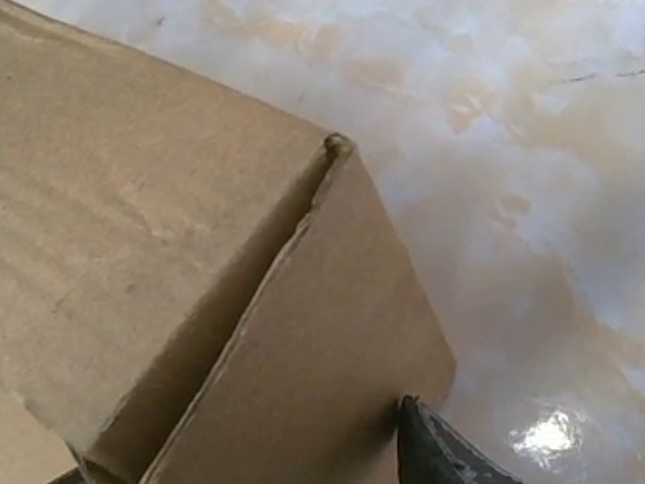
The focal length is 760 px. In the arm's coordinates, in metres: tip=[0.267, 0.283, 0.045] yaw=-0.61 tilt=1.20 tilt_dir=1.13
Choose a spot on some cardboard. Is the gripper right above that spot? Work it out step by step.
Cardboard: at (164, 273)
Going straight down, the gripper lands at: (292, 421)
Offset right in the picture ≈ 0.011 m, ignoring height (the point only appears left of the landing spot because of the viewpoint)
Offset up in the picture ≈ 0.007 m
Picture right, in the arm's axes = (cos(yaw), sin(yaw)) = (cos(-0.61), sin(-0.61)) = (0.820, -0.573)
Picture up, in the arm's axes = (-sin(yaw), cos(yaw)) = (0.573, 0.820)
Move = offset right × picture right + offset up × picture up = 0.011 × (0.820, -0.573) + 0.007 × (0.573, 0.820) = (0.013, -0.001) m
New position = tip + move = (0.267, 0.283) + (0.013, -0.001) = (0.280, 0.282) m
Length of the move = √(0.013² + (-0.001)²) = 0.013 m
Lined up (within 0.02 m)? 0.013 < 0.02, so yes
